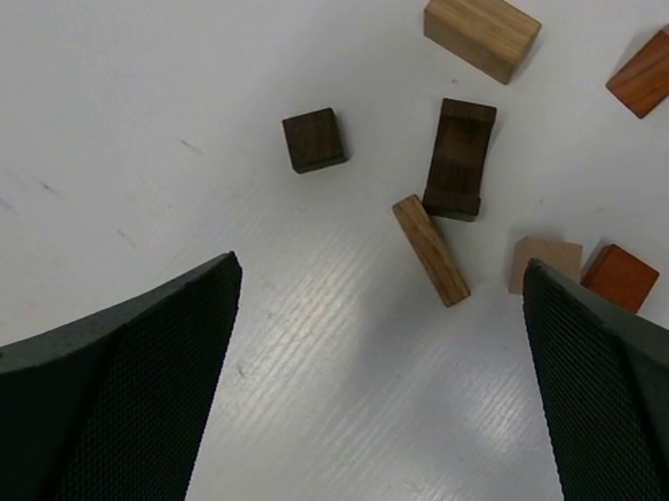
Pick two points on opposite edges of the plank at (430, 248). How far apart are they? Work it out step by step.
Physical size ≈ 5.9 cm
Opposite edges: (403, 199), (460, 301)
Apparent size = √((460 - 403)² + (301 - 199)²) = 117 px
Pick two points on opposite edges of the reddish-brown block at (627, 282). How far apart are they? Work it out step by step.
Physical size ≈ 3.1 cm
Opposite edges: (595, 262), (646, 294)
Apparent size = √((646 - 595)² + (294 - 262)²) = 60 px
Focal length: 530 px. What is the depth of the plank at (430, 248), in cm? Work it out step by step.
Depth = focal length × physical size / apparent size = 530 × 5.9 / 117 = 26.7 cm
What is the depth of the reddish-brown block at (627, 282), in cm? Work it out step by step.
Depth = focal length × physical size / apparent size = 530 × 3.1 / 60 = 27.4 cm
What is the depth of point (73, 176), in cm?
31.0
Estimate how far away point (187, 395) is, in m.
0.115
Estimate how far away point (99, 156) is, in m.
0.311
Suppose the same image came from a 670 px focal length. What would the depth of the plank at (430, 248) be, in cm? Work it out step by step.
Depth = focal length × physical size / apparent size = 670 × 5.9 / 117 = 33.8 cm
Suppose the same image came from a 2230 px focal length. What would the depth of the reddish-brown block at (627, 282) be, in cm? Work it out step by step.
Depth = focal length × physical size / apparent size = 2230 × 3.1 / 60 = 115.2 cm
